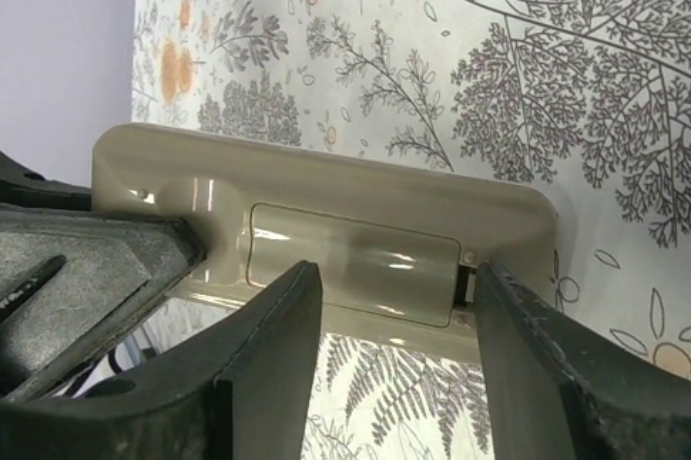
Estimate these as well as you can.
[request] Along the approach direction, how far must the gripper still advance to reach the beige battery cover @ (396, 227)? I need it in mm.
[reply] about 13 mm
